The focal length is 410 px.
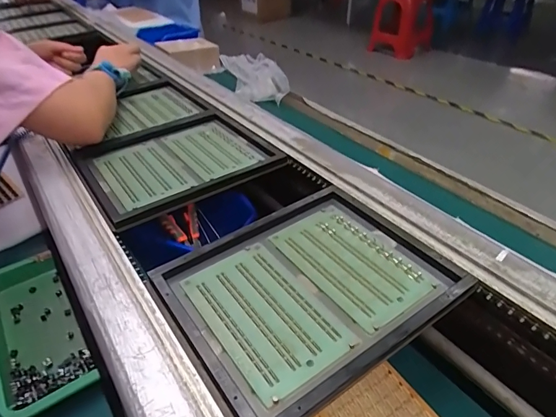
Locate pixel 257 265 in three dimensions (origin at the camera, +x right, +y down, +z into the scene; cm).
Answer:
(-1.9, 5.2, 37.3)

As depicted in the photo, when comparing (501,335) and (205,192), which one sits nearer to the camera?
(501,335)

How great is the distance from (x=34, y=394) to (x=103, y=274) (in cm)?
13.9

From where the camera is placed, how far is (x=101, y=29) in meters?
1.022

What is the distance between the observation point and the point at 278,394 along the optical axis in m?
0.275

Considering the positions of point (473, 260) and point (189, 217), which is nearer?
point (473, 260)

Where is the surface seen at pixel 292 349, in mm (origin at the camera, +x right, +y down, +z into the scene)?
(11, 105, 303)

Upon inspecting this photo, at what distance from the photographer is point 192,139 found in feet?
1.867

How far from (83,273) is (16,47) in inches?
11.21

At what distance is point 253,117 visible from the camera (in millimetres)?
606

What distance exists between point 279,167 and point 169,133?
0.183 meters

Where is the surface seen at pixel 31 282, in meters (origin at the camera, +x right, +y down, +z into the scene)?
(-0.300, 0.090, 0.496)

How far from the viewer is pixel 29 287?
19.33 inches

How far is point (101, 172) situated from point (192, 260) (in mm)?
195

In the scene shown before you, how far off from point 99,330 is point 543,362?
346 millimetres

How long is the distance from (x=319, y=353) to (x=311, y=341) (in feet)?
0.040

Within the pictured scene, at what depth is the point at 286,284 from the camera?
0.353 m

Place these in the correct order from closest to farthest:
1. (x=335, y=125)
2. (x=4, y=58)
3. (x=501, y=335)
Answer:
(x=501, y=335) → (x=4, y=58) → (x=335, y=125)

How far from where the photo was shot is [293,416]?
25.6cm

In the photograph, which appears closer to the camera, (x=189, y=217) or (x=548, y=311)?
(x=548, y=311)

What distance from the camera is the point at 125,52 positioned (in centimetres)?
73.0

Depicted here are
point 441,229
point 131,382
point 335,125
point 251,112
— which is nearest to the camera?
point 131,382

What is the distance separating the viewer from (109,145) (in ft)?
1.798
